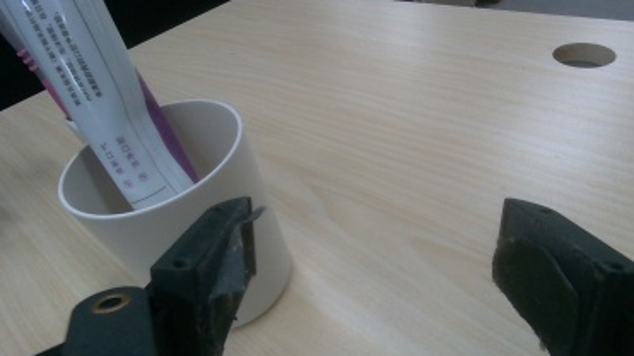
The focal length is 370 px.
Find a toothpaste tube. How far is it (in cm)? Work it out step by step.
Position in the image: (60, 21)
Edge pixels: (63, 105), (129, 62)
Apparent size = √((129 - 63)² + (105 - 62)²) = 79 px
True size ≈ 2.9 cm
Distance = focal length × true size / apparent size = 370 × 2.9 / 79 = 13.6 cm
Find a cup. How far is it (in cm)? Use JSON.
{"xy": [137, 233], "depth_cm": 13.4}
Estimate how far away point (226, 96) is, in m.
0.384
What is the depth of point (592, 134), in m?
0.260
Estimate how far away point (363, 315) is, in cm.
19.1
